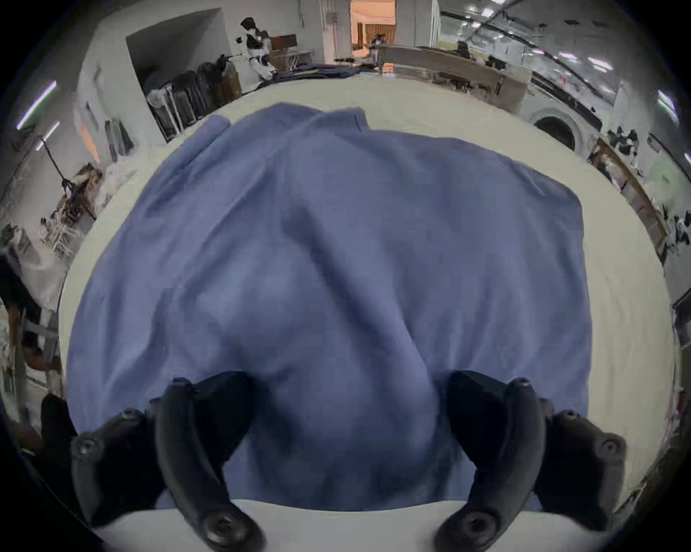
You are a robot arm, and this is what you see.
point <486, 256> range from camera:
118 millimetres.
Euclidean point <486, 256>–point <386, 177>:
93 millimetres.
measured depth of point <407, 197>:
137 millimetres.
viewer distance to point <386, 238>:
126 millimetres.
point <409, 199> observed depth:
136 millimetres.
